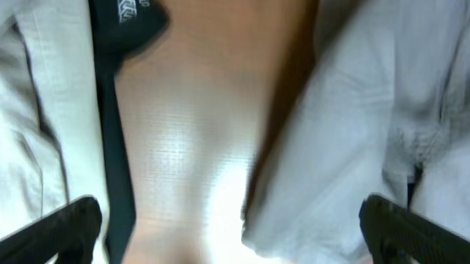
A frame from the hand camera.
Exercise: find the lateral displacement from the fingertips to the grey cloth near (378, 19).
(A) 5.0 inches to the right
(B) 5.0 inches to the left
A

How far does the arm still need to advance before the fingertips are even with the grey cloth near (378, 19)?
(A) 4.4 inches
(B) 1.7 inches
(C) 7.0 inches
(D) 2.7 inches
C

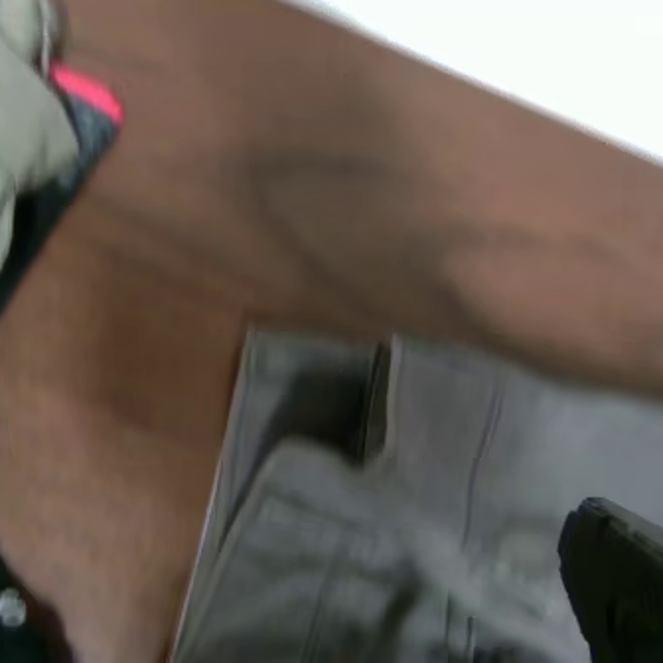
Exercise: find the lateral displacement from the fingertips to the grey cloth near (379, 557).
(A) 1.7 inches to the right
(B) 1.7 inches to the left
A

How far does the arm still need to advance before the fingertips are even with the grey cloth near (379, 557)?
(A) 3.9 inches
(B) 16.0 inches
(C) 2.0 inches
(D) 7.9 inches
A

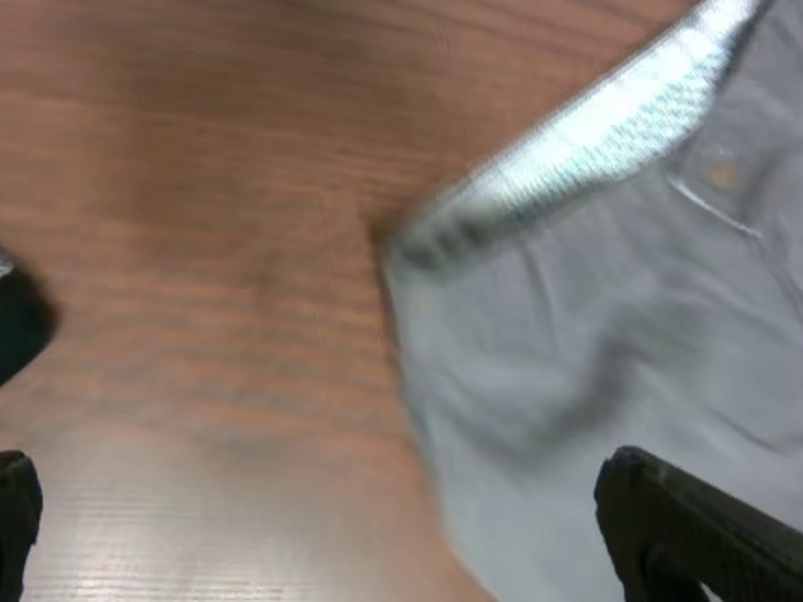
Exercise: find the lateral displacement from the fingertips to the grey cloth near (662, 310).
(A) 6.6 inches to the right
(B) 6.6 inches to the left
A

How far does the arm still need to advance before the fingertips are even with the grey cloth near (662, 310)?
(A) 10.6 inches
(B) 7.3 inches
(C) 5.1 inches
B

